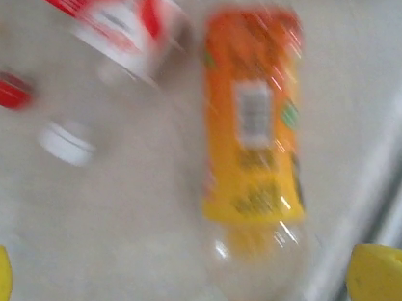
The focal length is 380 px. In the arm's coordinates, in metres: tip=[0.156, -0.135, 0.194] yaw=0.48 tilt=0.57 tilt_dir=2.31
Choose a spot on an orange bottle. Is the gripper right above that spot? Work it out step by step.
Orange bottle: at (251, 140)
Where the gripper would land: (214, 204)
Error right in the image ~ 0.022 m
Error up in the image ~ 0.036 m
Image right, in the arm's axes = (cos(yaw), sin(yaw)) = (cos(0.48), sin(0.48)) = (0.887, 0.462)
Image up, in the arm's axes = (-sin(yaw), cos(yaw)) = (-0.462, 0.887)
Move = error right * image right + error up * image up = 0.022 * (0.887, 0.462) + 0.036 * (-0.462, 0.887) = (0.003, 0.042) m
New position = tip + move = (0.156, -0.135) + (0.003, 0.042) = (0.159, -0.093) m
Length of the move = sqrt(0.003**2 + 0.042**2) = 0.042 m
Lined up (within 0.02 m)? 0.042 >= 0.02, so no
